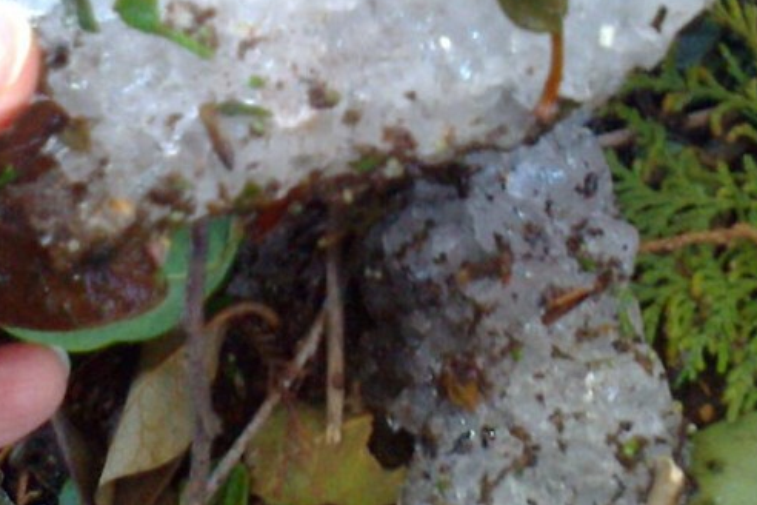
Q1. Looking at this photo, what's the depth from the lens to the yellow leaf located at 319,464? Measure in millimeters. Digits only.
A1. 329

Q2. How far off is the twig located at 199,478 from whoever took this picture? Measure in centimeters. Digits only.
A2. 30.8

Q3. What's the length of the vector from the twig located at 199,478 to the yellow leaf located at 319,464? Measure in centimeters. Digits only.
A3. 3.0

